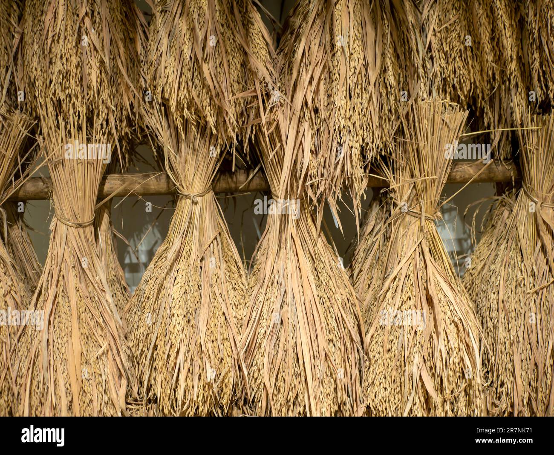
The segment joining point (154, 230) and the rice bundle near (297, 295) has a length of 32.0cm.
In camera coordinates, the rice bundle near (297, 295) has a depth of 113.2cm.
The z-distance from the camera to the horizontal wooden beam near (254, 181) is 120.0cm.
